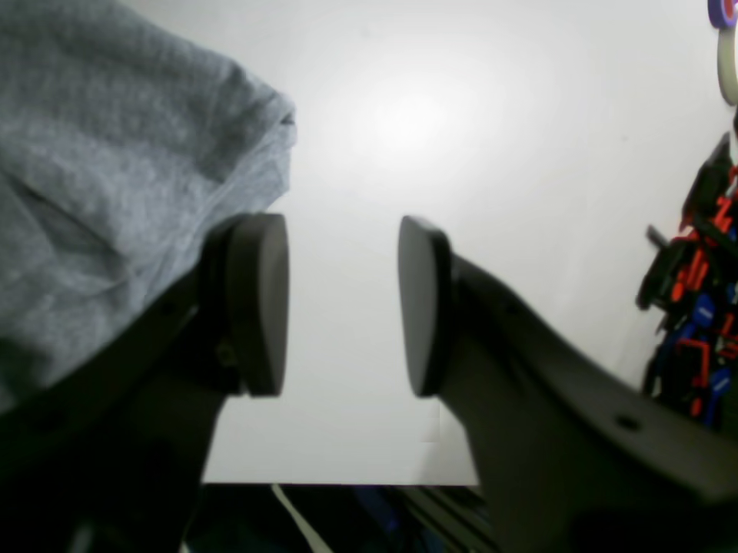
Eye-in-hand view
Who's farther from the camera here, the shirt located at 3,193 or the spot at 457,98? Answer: The spot at 457,98 is farther.
